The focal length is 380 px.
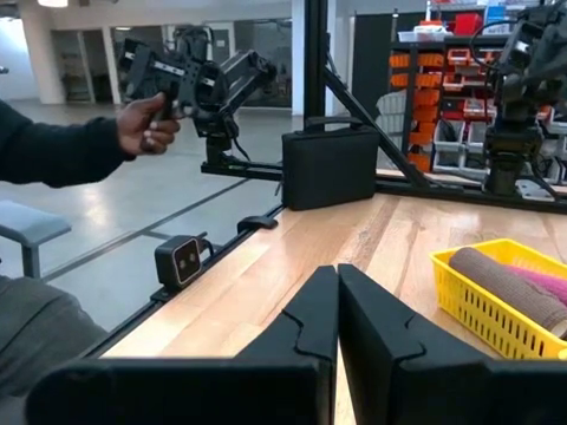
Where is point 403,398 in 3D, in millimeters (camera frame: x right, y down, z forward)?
(17, 27, 54)

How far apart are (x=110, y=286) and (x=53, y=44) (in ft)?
13.753

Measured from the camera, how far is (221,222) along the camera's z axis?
2.509 m

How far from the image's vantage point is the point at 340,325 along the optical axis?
8.6 centimetres

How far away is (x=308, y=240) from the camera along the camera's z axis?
1.878 ft

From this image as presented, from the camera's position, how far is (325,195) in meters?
0.699

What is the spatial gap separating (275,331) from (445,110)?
2.578 metres

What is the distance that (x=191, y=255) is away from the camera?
453 mm

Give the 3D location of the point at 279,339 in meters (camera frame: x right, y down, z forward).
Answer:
(-0.001, 0.021, 0.063)

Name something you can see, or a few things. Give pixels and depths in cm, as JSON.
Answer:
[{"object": "black case", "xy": [328, 165], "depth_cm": 68.4}]

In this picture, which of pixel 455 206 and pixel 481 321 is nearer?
pixel 481 321

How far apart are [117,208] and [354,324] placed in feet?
9.648

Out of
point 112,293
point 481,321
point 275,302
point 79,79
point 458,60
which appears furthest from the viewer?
point 79,79

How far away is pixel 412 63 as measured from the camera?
2369 millimetres

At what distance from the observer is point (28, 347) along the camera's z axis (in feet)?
1.435

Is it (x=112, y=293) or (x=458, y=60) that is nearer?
(x=112, y=293)

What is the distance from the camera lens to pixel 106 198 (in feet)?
9.566

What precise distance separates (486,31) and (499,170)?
5.751ft
